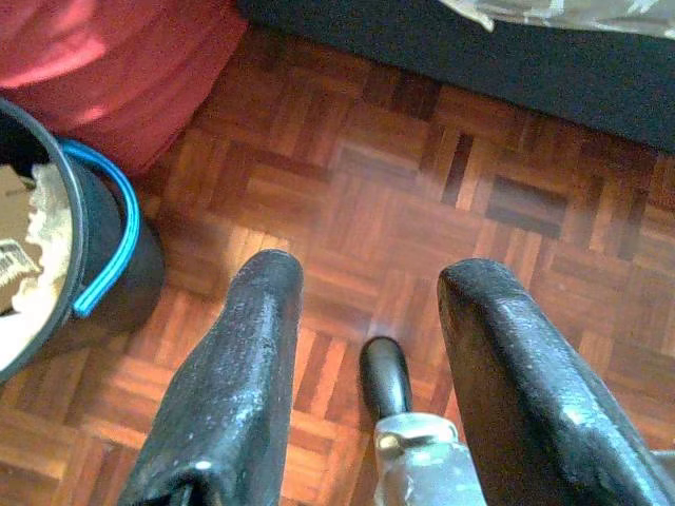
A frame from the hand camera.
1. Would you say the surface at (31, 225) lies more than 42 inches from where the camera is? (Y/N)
N
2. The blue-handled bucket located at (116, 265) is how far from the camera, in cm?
41.4 centimeters
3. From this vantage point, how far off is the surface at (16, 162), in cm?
45.6 centimeters
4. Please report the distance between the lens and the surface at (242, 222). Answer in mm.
687 millimeters
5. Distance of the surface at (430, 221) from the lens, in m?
0.693 meters
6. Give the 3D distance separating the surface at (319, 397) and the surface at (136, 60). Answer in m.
0.520 meters
